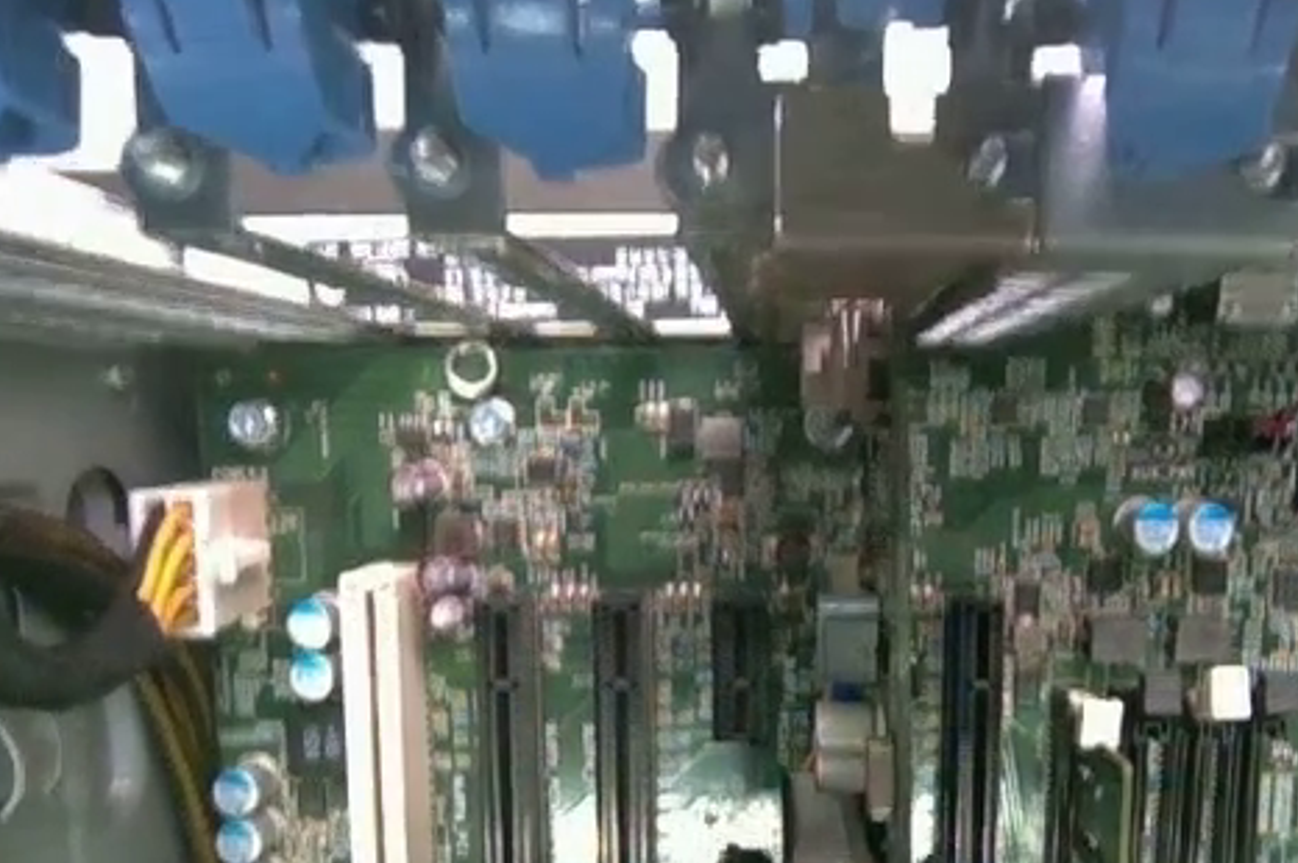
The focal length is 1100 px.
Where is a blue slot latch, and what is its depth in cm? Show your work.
Position in the image: (544, 45)
Edges: (453, 66), (629, 42)
Apparent size = sqrt((629 - 453)**2 + (66 - 42)**2) = 178 px
Physical size ~ 1.1 cm
Depth = focal length * physical size / apparent size = 1100 * 1.1 / 178 = 6.8 cm
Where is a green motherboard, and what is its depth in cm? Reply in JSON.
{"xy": [600, 477], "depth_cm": 19.2}
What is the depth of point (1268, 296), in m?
0.174
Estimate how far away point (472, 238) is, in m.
0.087
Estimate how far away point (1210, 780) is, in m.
0.197
